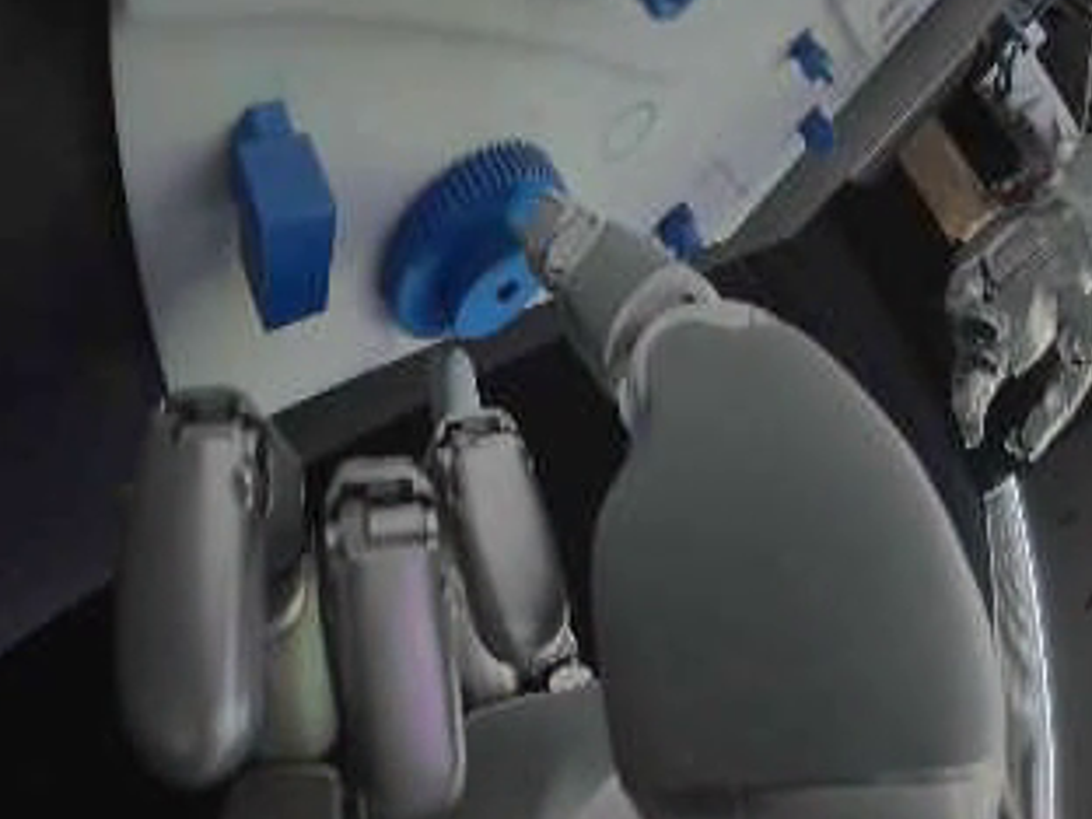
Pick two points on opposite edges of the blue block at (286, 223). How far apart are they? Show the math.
Real size ≈ 3.2 cm
Opposite edges: (270, 102), (300, 320)
Size in the image = √((300 − 270)² + (320 − 102)²) = 220 px
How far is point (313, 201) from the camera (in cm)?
6.2
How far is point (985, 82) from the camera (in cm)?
121.5
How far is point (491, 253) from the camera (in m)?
0.121
